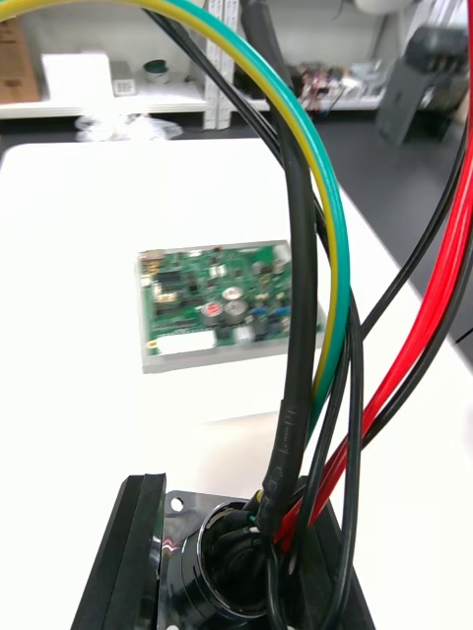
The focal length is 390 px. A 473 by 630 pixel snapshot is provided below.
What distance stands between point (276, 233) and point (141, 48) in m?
2.423

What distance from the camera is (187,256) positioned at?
45.7cm

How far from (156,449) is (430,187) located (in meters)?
2.643

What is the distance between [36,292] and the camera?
1.920ft

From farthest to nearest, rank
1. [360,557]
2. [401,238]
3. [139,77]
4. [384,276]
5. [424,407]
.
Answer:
[139,77]
[401,238]
[384,276]
[424,407]
[360,557]

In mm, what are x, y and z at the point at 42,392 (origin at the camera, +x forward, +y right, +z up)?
(478, -237, -98)

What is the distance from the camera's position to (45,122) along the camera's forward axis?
93.04 inches

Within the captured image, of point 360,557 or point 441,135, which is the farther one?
point 441,135

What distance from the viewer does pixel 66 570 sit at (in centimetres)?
36.1

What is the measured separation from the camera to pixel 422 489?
447mm

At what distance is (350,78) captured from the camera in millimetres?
2785

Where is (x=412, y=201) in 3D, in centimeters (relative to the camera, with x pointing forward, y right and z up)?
(234.5, 109.3, 68.7)

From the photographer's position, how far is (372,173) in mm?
2506

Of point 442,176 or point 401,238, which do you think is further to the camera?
point 442,176

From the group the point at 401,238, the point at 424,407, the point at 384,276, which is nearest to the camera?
the point at 424,407

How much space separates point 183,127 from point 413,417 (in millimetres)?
2487

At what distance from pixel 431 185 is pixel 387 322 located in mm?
2322

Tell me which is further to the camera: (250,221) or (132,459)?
(250,221)

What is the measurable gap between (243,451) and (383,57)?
3.458 m

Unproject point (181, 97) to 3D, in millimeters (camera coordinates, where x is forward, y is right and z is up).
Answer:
(2495, -334, 1405)

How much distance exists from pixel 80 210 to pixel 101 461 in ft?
1.624

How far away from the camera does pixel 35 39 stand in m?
2.252

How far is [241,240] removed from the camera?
0.716 metres
